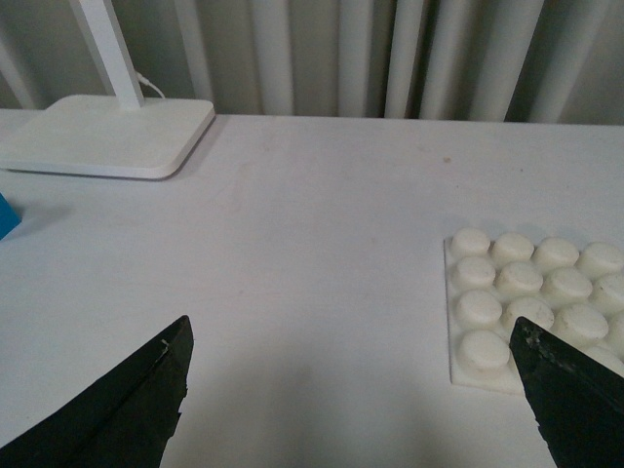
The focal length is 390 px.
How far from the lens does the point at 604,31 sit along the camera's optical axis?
0.414m

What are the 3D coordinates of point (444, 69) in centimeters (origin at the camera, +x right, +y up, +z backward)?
(15.5, 20.0, -45.5)

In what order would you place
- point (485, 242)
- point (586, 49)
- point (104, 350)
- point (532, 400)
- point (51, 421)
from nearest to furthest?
1. point (51, 421)
2. point (532, 400)
3. point (104, 350)
4. point (485, 242)
5. point (586, 49)

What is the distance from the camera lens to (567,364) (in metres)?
0.080

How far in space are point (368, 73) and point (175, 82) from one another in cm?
26.1

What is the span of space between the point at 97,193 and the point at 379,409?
33.3 cm

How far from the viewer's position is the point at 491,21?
0.427 metres

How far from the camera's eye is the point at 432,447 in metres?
0.211

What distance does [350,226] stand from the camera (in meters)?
0.345

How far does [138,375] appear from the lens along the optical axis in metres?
0.075

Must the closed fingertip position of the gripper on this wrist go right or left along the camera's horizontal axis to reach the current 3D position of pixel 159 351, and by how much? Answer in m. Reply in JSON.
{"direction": "left", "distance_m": 0.040}

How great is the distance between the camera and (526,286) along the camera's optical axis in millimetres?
269

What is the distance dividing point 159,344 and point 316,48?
18.82 inches

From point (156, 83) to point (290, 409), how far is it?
1.594 ft

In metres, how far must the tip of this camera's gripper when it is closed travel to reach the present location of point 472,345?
0.169

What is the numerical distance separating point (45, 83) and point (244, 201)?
1.325 ft

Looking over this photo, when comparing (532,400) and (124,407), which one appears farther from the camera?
(532,400)

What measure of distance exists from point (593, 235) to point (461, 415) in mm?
219

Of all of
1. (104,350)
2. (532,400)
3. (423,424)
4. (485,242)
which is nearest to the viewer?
(532,400)

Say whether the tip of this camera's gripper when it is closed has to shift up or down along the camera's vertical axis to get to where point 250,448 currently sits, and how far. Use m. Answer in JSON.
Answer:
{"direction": "down", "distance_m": 0.093}

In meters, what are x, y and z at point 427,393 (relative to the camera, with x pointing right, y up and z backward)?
(0.070, -0.093, -0.233)

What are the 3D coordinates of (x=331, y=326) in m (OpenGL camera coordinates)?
(0.014, -0.061, -0.269)

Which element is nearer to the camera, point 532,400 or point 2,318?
point 532,400

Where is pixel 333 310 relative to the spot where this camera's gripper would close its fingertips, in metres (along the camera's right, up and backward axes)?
(0.008, -0.029, -0.179)

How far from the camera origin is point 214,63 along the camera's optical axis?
502mm

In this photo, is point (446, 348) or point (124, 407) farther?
point (446, 348)

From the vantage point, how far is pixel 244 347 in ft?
0.846
